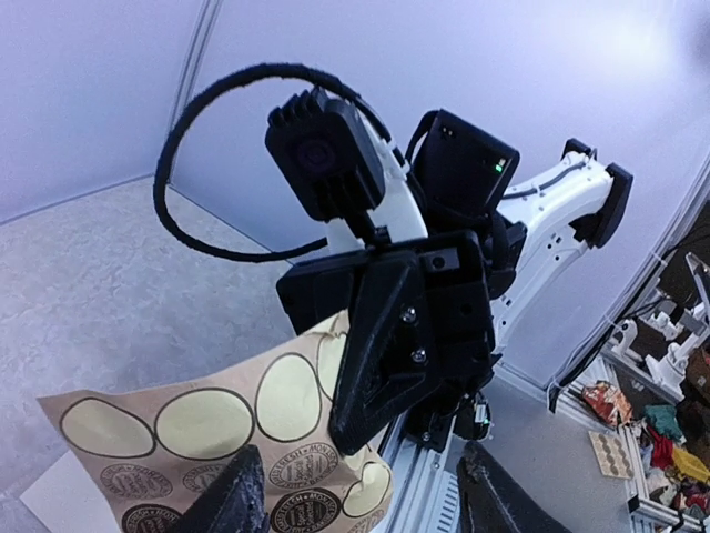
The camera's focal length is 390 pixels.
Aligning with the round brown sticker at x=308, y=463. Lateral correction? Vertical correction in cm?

Left 1.6 centimeters / down 1.8 centimeters

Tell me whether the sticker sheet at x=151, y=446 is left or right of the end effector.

Left

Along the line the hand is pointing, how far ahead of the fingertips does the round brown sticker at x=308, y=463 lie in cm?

About 1.2 centimeters

